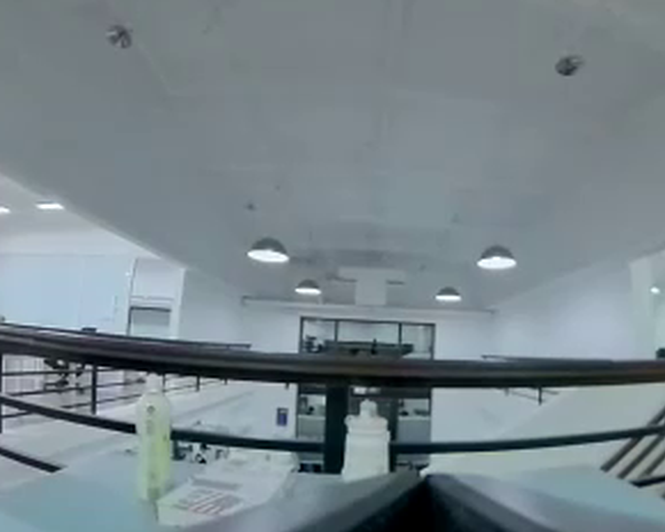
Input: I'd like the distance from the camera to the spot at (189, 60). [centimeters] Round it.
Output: 309
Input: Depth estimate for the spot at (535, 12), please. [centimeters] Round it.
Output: 211
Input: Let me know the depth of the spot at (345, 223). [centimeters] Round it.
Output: 617
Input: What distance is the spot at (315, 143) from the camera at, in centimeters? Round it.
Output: 422
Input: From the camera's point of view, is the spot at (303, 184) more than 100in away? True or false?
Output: true
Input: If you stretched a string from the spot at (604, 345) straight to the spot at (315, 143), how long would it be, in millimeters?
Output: 4661
